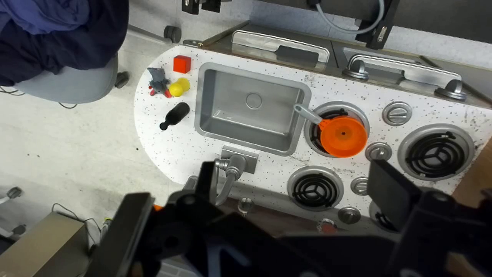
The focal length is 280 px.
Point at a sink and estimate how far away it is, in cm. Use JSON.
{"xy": [246, 108], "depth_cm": 71.3}
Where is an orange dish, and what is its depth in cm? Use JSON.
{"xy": [340, 134], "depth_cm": 59.3}
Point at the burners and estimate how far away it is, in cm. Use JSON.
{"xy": [436, 154], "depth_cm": 57.5}
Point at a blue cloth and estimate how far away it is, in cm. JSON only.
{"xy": [62, 39], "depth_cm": 69.7}
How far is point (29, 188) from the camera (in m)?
1.831
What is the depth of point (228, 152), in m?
0.691
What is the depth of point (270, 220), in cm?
69.9
